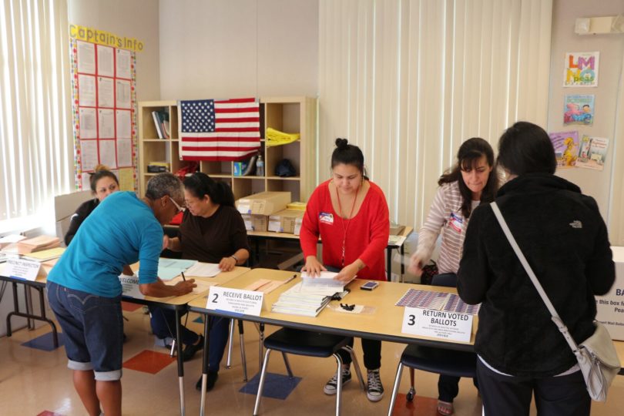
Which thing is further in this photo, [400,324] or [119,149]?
[119,149]

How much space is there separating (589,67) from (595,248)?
10.9ft

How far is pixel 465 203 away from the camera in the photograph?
2465 mm

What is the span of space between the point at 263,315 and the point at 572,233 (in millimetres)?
1252

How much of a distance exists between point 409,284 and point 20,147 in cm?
329

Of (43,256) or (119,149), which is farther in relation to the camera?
(119,149)

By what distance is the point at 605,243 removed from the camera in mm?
1442

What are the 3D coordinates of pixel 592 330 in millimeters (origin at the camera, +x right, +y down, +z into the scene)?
(782, 342, 1465)

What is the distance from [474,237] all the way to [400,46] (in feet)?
11.6

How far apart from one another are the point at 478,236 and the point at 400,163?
337 centimetres

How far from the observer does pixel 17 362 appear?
132 inches

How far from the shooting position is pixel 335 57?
490 centimetres

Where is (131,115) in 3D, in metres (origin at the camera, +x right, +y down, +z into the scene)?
(-1.82, -0.94, 5.31)

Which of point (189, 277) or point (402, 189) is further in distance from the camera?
point (402, 189)

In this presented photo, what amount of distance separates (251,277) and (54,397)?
130 cm

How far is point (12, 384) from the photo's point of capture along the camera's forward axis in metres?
3.06

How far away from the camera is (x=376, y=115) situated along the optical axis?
190 inches

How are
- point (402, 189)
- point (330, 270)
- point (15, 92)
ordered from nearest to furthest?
point (330, 270)
point (15, 92)
point (402, 189)

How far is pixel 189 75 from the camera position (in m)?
5.55

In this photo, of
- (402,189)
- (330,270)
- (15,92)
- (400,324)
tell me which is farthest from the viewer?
(402,189)

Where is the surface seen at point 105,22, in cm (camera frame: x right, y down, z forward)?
(-193, -173, 490)

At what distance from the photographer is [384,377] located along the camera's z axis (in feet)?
10.1

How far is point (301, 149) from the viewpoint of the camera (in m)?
4.85
